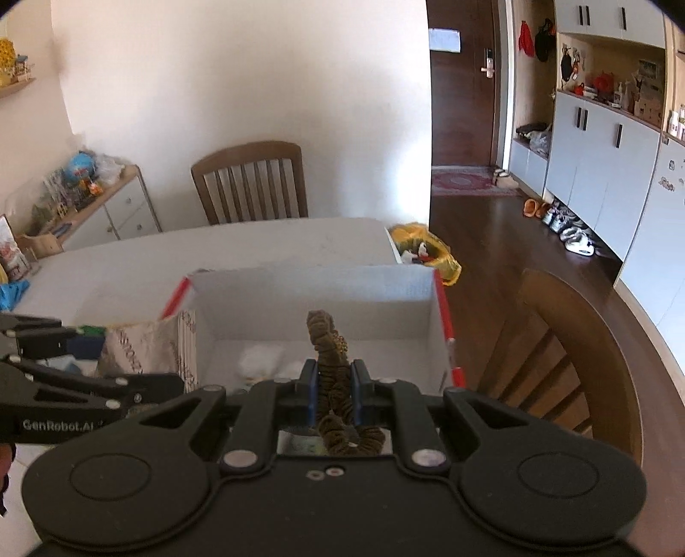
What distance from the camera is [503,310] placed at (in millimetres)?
1406

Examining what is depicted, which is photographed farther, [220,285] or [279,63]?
[279,63]

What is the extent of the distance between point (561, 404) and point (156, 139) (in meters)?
1.569

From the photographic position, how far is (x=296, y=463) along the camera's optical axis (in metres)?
0.056

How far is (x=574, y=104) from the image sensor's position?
53.67 inches

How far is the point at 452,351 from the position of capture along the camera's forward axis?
23.7cm

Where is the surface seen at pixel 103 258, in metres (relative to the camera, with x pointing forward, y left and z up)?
(0.635, 0.578, 0.085)

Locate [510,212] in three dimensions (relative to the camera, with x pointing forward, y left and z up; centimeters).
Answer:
(211.3, -131.7, 60.7)

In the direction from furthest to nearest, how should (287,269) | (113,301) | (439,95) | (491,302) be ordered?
1. (439,95)
2. (491,302)
3. (113,301)
4. (287,269)

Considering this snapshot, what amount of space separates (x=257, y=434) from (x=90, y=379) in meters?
0.114

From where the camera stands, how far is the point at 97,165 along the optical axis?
3.478 feet

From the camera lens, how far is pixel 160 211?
1336 mm

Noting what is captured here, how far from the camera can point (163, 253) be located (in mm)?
604

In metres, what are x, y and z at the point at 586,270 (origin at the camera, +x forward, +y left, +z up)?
(1.532, -1.556, 0.138)

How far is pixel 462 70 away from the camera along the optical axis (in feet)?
6.944

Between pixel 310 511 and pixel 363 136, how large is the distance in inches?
50.81

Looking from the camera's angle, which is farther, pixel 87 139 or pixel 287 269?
pixel 87 139

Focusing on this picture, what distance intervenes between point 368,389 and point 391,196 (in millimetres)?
1322

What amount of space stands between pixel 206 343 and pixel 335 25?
1139mm

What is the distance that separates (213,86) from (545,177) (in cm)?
230.9

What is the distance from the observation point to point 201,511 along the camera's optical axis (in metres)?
0.040

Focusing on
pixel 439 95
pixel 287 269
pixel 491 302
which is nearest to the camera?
pixel 287 269

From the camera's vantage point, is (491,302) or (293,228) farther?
(491,302)
